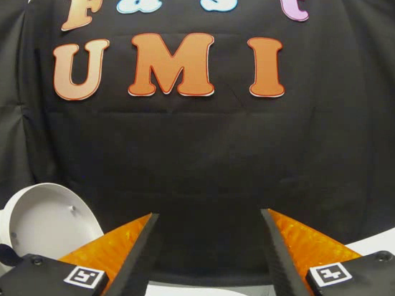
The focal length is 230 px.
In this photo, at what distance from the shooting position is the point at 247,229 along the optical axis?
44.77 inches

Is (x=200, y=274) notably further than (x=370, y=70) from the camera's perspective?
Yes

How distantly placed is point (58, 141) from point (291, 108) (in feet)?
4.08

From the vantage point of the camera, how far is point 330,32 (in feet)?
3.26

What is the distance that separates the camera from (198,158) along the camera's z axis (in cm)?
108.8

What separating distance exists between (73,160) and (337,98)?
4.770 ft

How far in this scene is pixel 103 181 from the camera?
1.13 meters

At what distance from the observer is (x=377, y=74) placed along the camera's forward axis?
93.9 cm

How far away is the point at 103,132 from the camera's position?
1.09 metres

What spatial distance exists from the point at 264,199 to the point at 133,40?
44.42 inches

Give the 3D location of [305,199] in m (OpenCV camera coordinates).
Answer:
(0.559, 0.331, 1.099)

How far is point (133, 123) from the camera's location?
1.07m

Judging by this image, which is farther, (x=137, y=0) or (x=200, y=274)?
(x=200, y=274)

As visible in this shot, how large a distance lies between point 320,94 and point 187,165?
78.6 cm

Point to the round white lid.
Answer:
(50, 223)

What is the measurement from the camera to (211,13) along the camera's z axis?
3.232 ft

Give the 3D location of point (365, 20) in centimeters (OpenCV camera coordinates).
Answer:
(103.6, -85.9, 91.2)
